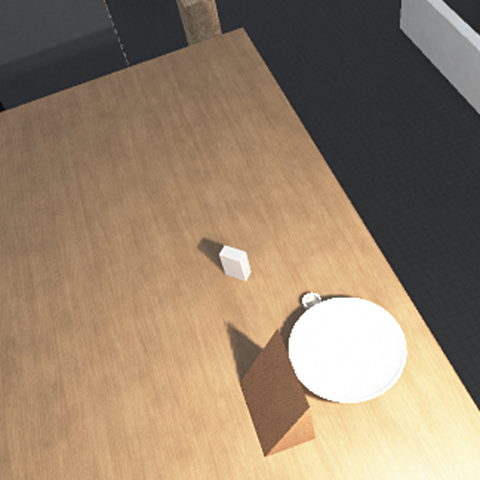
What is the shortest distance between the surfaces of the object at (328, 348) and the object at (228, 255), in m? roughly 0.148 m
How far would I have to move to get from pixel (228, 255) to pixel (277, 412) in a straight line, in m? roughly 0.310 m
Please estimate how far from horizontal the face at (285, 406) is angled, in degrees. roughly 58 degrees
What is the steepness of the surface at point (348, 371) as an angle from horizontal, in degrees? roughly 0 degrees
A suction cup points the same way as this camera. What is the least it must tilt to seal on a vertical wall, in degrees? roughly 52 degrees
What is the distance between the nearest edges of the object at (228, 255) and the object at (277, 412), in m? roughly 0.192 m
